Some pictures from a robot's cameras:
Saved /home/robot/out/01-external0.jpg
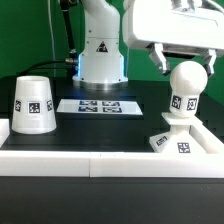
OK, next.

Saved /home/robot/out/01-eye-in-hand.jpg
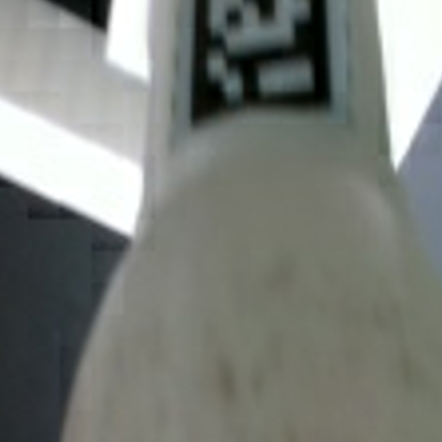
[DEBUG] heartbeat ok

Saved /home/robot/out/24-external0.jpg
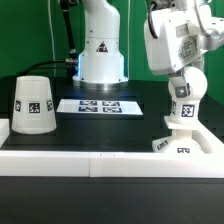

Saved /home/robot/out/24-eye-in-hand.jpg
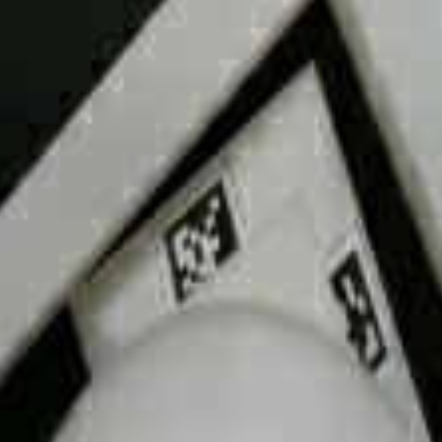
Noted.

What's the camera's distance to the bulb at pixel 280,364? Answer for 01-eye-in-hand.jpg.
Roughly 62 mm.
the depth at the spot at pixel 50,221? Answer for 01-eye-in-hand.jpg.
265 mm or so.
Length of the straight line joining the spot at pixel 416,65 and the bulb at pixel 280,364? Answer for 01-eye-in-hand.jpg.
About 128 mm apart.
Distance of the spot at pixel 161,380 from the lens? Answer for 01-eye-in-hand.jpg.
65 mm, roughly.
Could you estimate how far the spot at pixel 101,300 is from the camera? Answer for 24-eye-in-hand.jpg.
Depth: 188 mm.
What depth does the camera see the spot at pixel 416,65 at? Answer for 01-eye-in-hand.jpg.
That's 177 mm.
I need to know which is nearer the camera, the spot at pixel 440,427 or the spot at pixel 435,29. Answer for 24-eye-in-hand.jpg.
The spot at pixel 435,29 is closer to the camera.
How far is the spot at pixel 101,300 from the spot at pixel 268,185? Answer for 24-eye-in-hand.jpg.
Roughly 54 mm.
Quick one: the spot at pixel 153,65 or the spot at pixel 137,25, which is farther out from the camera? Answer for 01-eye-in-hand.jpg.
That's the spot at pixel 137,25.
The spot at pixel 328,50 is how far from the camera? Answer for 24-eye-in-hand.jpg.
The spot at pixel 328,50 sits about 190 mm away.
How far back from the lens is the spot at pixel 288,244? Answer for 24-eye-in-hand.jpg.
Approximately 177 mm.
